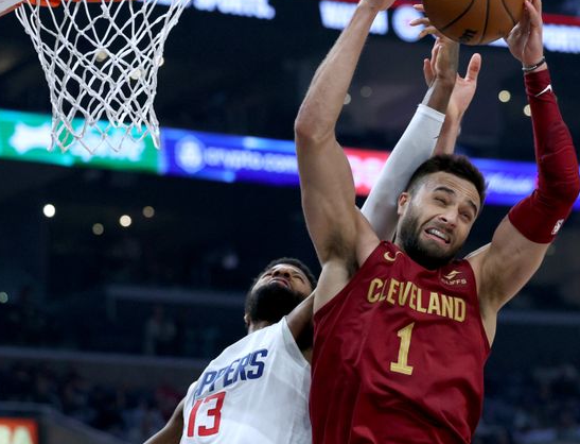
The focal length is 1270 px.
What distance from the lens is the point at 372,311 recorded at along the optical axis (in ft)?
10.6

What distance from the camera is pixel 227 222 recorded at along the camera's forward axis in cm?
2527

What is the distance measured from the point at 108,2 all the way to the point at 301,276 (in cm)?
188

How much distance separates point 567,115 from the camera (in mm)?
26025

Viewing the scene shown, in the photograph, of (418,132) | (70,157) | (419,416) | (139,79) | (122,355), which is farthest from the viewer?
(122,355)

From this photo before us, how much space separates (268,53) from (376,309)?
16488mm

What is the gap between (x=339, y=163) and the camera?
3319 millimetres

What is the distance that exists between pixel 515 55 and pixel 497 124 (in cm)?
1998

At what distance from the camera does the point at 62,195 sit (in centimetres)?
2404

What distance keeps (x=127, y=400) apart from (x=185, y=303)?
15.8ft

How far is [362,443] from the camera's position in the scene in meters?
3.11

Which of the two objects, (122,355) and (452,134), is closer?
(452,134)

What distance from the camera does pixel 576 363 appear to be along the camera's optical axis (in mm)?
24587

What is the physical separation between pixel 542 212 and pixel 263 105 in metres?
18.8

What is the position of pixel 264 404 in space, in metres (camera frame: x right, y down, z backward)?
(-0.07, 0.51, -3.54)

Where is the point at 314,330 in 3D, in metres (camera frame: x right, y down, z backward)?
(0.07, 0.29, -3.38)

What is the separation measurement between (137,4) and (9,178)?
42.8 feet

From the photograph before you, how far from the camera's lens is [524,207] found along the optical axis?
11.1ft

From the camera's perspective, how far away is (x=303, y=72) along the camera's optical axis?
905 inches

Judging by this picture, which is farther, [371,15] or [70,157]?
[70,157]

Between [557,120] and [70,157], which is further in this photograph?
[70,157]

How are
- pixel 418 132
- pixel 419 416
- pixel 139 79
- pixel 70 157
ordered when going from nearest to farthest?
pixel 419 416 < pixel 418 132 < pixel 139 79 < pixel 70 157

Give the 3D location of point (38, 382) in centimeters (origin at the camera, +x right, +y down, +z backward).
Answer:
(-368, 235, -1847)
